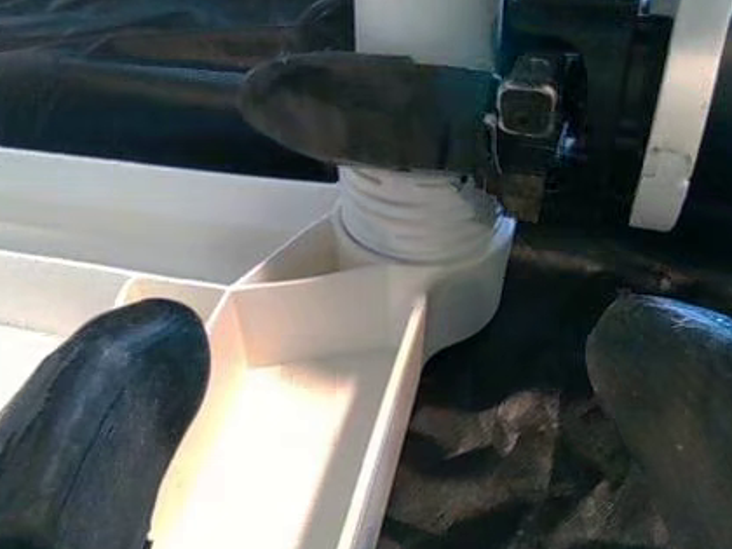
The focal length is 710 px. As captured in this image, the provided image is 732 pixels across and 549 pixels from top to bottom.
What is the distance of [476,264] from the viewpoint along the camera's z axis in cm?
17.7

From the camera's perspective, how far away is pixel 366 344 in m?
0.181

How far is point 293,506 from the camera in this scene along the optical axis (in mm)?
152

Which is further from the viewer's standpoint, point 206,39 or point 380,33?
point 206,39

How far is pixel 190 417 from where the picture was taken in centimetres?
9.5

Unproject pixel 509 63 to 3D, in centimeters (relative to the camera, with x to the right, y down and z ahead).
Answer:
(3.1, -4.5, 15.0)

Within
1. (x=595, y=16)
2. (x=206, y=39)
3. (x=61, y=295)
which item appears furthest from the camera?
(x=206, y=39)

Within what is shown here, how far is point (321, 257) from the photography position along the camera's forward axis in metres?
0.191

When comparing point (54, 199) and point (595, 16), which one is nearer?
point (595, 16)

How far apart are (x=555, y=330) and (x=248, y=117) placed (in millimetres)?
98

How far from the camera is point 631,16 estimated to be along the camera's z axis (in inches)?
5.39

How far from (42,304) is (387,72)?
116mm

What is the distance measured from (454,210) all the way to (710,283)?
0.270 feet

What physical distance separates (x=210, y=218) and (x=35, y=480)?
15.6 cm

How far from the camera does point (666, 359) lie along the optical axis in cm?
8.5

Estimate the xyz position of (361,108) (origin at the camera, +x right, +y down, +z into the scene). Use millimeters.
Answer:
(-1, -34, 146)

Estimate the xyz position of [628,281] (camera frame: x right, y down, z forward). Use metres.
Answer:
(0.074, 0.002, 0.202)

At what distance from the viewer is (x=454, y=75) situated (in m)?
0.140

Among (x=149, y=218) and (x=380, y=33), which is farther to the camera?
(x=149, y=218)

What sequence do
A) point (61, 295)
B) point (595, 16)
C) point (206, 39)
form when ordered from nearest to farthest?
point (595, 16) < point (61, 295) < point (206, 39)

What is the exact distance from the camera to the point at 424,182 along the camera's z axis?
6.32 inches

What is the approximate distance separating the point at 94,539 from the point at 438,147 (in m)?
0.103

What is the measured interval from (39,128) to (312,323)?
0.521ft
